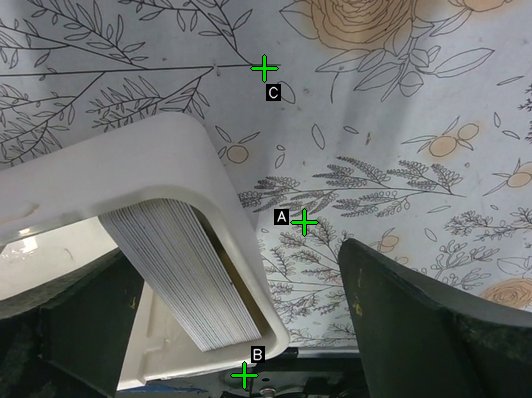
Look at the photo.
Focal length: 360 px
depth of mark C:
5.2 inches
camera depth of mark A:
7.3 inches
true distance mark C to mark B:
9.7 inches
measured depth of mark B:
11.3 inches
